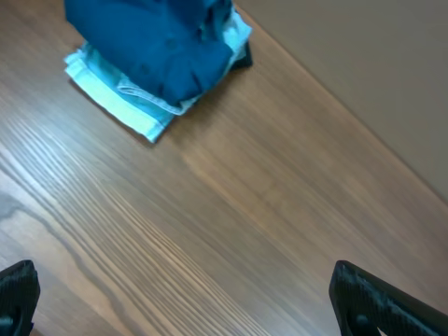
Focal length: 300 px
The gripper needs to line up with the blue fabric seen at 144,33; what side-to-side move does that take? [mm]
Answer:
Left: 65 mm
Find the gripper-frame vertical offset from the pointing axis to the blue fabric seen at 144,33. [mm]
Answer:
Up: 55 mm
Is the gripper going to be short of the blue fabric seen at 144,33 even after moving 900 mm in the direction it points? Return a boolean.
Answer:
False
